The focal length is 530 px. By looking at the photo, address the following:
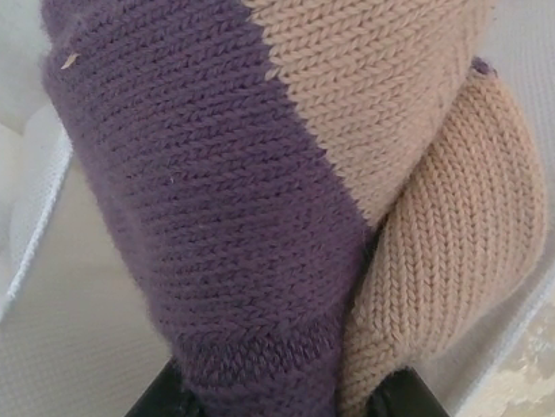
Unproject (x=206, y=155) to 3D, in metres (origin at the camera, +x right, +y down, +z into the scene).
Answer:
(-0.008, -0.006, 0.061)

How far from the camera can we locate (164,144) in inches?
2.40

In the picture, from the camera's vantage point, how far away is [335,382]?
76mm

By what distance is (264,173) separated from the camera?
0.202 ft

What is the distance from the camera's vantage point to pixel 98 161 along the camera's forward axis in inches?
2.58

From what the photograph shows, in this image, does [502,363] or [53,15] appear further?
[502,363]

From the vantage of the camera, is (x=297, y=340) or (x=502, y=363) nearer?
(x=297, y=340)

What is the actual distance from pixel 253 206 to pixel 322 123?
0.013 m

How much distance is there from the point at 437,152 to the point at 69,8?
0.169ft

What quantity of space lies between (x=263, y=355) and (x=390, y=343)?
0.017 m

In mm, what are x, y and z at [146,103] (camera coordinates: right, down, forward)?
(-15, -12, 60)

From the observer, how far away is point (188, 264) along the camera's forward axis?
2.58 inches

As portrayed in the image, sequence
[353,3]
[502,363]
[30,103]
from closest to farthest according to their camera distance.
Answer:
[353,3], [30,103], [502,363]

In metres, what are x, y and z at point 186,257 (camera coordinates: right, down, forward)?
(-0.011, 0.006, 0.065)

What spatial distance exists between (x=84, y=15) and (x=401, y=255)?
0.050 m

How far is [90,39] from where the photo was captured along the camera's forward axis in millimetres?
59

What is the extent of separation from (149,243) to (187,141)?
0.014 m

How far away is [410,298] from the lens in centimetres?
7.2

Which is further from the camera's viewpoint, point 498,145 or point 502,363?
point 502,363

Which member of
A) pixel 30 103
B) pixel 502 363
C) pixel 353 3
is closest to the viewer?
pixel 353 3

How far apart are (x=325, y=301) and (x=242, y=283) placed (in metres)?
0.012

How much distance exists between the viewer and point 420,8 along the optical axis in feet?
0.194

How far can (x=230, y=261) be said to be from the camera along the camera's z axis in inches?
2.56
